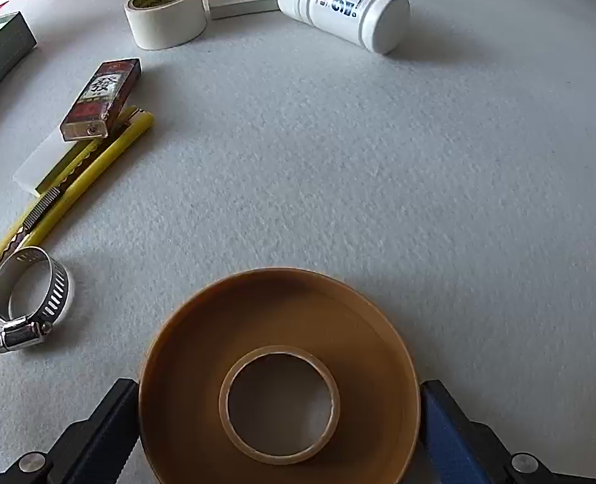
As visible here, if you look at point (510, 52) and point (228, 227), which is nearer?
point (228, 227)

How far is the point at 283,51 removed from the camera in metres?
0.200

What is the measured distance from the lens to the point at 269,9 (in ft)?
0.735

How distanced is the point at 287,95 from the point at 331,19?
2.25 inches

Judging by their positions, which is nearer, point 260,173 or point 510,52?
point 260,173

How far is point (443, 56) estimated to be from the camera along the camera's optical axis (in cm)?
20.3

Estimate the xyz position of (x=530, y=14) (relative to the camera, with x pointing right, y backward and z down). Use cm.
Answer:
(20.5, -25.0, -20.5)

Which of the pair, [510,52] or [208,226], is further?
[510,52]

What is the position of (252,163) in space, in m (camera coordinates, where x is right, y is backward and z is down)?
(-0.019, -0.160, -0.033)

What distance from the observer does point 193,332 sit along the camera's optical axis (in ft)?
0.364

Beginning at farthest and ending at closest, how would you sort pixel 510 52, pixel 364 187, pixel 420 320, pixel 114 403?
pixel 510 52, pixel 364 187, pixel 420 320, pixel 114 403

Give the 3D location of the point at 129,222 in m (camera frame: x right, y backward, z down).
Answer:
(-0.069, -0.147, -0.009)

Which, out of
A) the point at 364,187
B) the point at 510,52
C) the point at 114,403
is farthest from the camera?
the point at 510,52

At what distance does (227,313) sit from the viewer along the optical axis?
11.4cm

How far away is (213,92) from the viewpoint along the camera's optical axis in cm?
18.4

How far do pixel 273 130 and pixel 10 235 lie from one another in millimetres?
129

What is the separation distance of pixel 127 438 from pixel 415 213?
0.129m

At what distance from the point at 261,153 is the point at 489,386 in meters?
0.129

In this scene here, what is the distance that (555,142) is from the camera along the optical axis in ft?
0.567

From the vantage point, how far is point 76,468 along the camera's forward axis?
6.2cm

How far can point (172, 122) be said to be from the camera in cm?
17.4

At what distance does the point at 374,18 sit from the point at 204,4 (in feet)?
0.419

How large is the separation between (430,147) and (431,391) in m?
0.111
